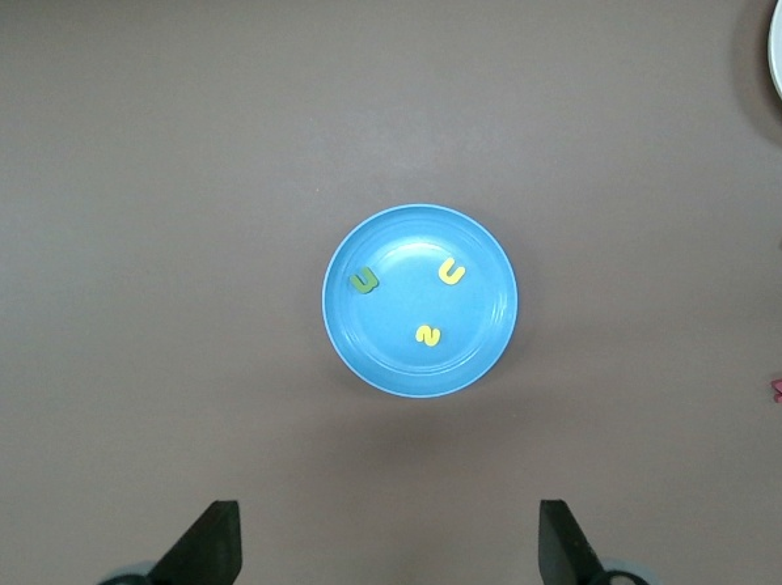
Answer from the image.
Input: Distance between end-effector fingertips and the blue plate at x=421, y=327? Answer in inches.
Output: About 14.7 in from the blue plate at x=421, y=327.
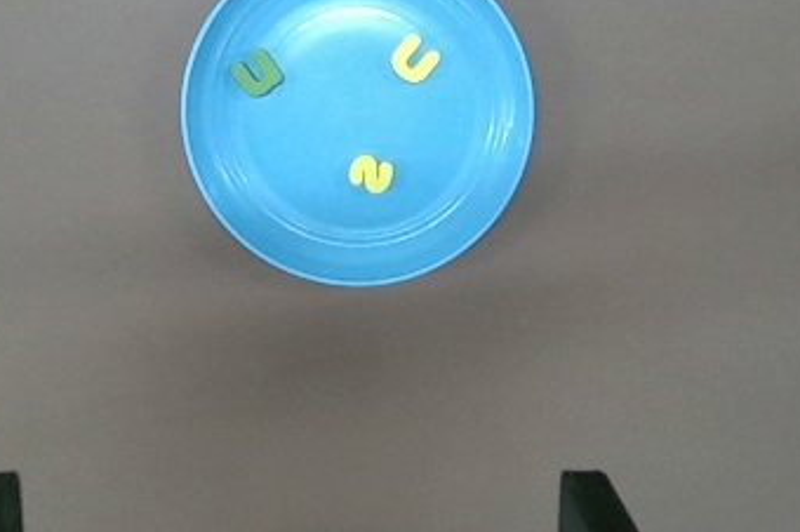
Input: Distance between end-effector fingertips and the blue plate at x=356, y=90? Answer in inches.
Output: About 14.8 in from the blue plate at x=356, y=90.
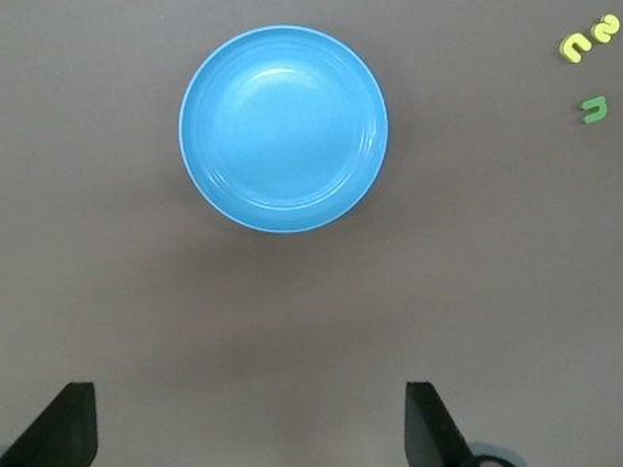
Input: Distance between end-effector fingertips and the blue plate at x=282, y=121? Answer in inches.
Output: About 14.7 in from the blue plate at x=282, y=121.
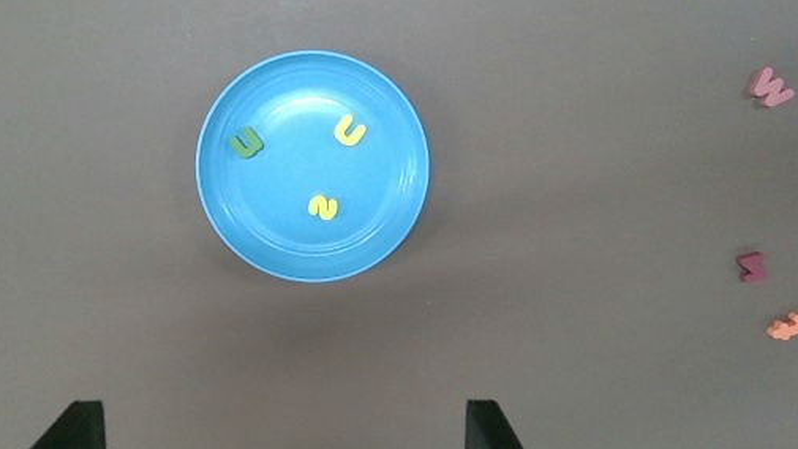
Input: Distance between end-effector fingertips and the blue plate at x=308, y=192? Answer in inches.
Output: About 14.9 in from the blue plate at x=308, y=192.
